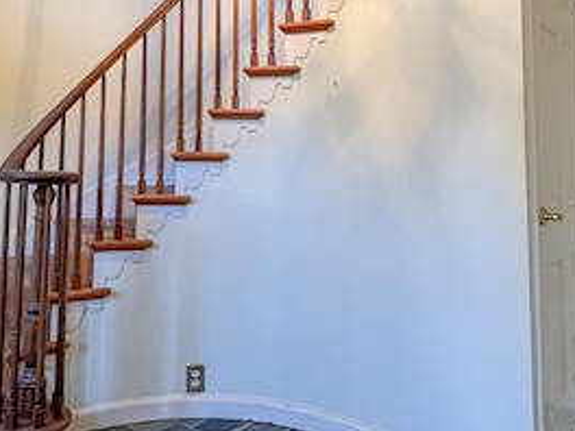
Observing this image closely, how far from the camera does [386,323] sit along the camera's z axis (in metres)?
2.36

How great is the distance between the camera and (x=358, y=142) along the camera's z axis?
2322 millimetres

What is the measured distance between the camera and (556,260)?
7.66 ft

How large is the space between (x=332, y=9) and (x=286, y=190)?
80 centimetres

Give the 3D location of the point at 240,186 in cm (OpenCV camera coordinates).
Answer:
(-21, -15, 260)

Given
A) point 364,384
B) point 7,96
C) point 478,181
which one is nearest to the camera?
point 478,181

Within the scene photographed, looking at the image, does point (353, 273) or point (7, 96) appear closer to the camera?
point (353, 273)

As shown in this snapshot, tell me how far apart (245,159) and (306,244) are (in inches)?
18.2

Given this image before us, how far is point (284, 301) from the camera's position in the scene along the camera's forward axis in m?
2.58

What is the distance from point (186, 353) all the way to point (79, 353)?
0.45 m

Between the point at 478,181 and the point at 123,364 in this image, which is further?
the point at 123,364

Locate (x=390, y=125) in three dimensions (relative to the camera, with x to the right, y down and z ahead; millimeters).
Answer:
(397, -362, 2230)

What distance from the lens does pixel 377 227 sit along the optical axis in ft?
7.59

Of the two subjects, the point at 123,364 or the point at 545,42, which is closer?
the point at 545,42

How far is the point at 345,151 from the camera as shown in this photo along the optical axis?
2361 millimetres

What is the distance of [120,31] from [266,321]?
1.97 m

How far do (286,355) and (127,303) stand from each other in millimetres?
714

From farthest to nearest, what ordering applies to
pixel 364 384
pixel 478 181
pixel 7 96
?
pixel 7 96
pixel 364 384
pixel 478 181

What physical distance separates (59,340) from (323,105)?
138 cm

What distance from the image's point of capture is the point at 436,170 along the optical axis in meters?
2.15

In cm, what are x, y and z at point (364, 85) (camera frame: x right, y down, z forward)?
(31, -53, 229)

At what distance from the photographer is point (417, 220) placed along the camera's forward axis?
222 centimetres

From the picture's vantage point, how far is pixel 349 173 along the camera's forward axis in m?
2.36
